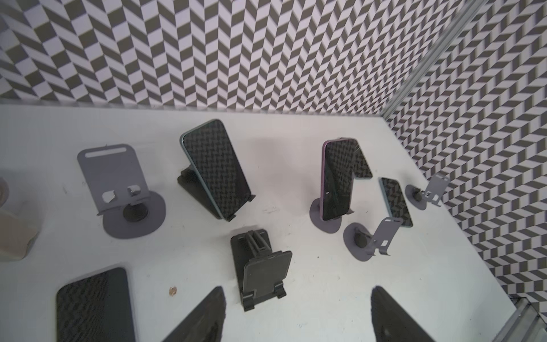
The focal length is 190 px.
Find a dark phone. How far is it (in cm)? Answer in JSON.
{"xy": [206, 143], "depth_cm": 28.5}
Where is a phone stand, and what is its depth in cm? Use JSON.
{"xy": [103, 159], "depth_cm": 25.7}
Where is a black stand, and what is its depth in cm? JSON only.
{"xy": [189, 181], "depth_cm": 37.6}
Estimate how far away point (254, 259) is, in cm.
25.7
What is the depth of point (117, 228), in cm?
30.4
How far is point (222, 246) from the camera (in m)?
0.35
